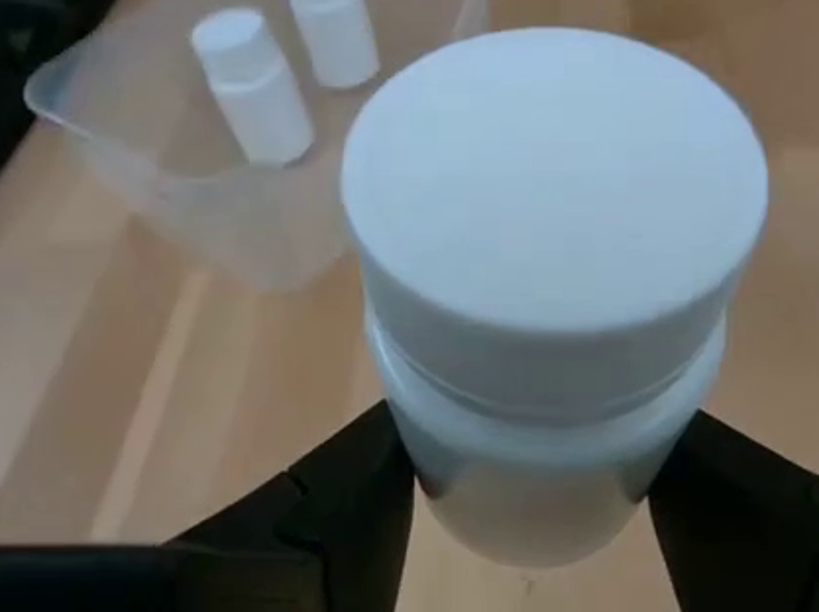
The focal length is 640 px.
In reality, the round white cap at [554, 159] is 0.04 m wide.
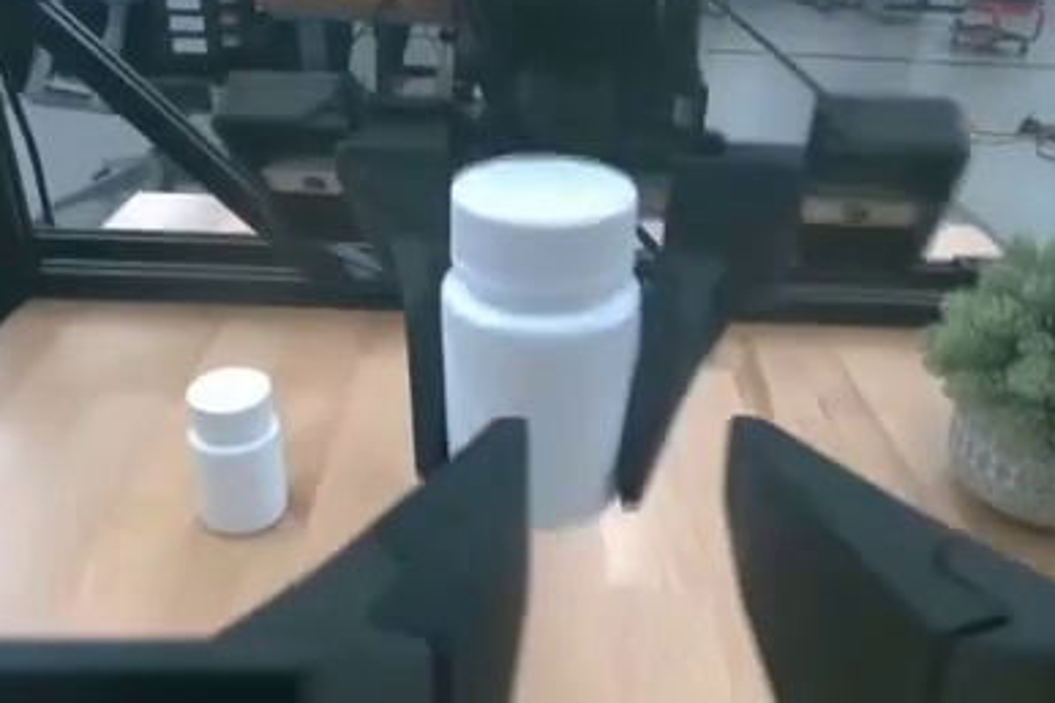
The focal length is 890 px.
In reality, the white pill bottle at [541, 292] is 0.04 m wide.
